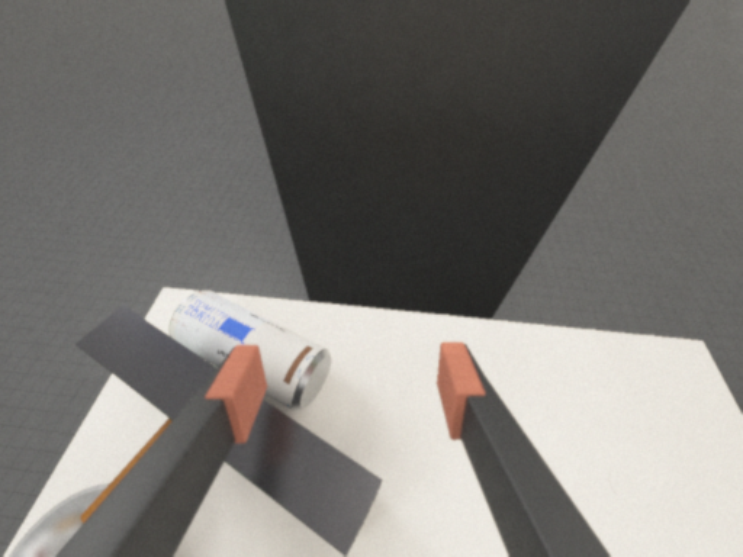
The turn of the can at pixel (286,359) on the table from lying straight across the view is 27 degrees.
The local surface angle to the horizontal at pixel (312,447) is 0 degrees.
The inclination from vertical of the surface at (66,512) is 32 degrees.
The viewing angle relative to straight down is 36 degrees.
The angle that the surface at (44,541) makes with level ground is 55 degrees.
